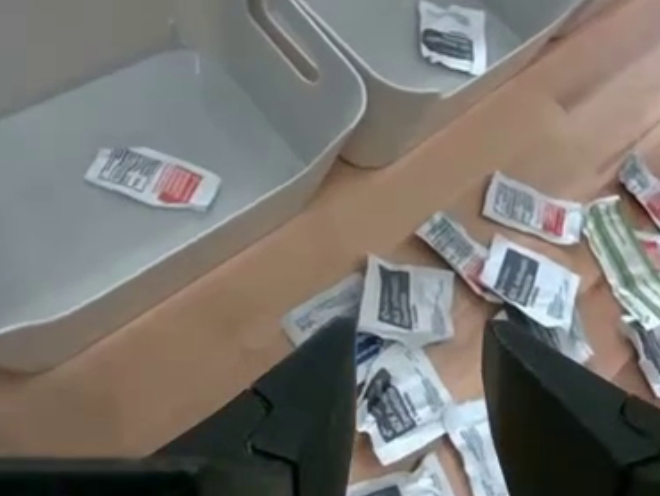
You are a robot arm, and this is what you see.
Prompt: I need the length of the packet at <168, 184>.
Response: 0.061 m

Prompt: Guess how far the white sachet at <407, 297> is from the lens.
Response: 0.305 m

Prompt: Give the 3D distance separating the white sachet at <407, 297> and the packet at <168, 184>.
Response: 0.136 m

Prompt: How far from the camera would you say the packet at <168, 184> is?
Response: 0.296 m

